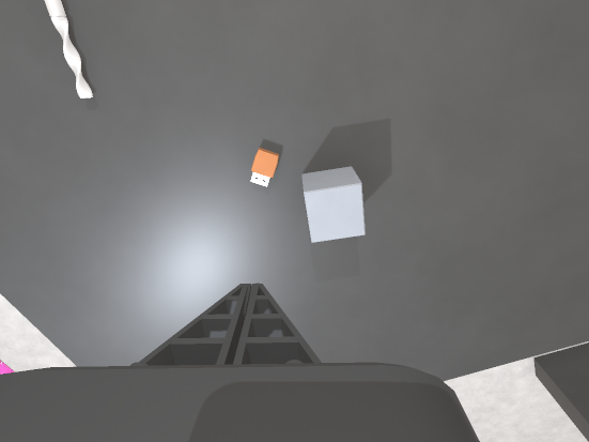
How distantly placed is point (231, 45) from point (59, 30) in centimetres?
11.0

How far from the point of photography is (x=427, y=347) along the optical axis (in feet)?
1.121

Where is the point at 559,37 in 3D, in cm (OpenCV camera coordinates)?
(18.4, -12.6, 21.4)

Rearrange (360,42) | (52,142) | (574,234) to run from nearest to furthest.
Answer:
(360,42) < (52,142) < (574,234)

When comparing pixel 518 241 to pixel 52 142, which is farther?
pixel 518 241

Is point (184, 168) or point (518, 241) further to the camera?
point (518, 241)

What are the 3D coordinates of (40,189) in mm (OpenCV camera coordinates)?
(-207, -25, 259)

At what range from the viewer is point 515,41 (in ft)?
0.703

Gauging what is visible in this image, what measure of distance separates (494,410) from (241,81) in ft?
6.974

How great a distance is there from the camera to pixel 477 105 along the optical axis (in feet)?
0.763

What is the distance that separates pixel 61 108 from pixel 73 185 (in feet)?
0.197

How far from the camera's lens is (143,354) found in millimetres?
342

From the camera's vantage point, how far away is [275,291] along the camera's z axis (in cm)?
30.6

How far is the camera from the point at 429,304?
0.315 m

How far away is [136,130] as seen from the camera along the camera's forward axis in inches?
9.39

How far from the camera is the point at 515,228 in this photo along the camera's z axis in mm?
278

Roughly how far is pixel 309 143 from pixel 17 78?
211 mm

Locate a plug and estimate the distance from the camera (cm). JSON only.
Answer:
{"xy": [264, 166], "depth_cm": 24.3}

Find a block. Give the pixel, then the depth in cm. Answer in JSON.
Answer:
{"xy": [334, 203], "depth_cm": 22.0}
